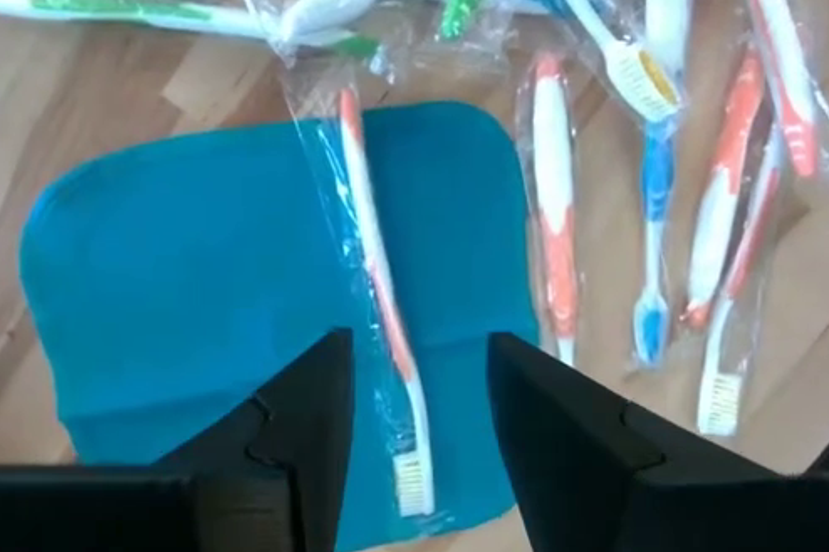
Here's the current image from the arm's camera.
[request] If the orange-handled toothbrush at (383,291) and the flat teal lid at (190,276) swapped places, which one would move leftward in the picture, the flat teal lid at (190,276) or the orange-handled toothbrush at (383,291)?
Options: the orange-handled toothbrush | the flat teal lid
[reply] the orange-handled toothbrush
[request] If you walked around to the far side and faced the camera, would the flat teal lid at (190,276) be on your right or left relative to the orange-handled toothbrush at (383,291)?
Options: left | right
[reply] right
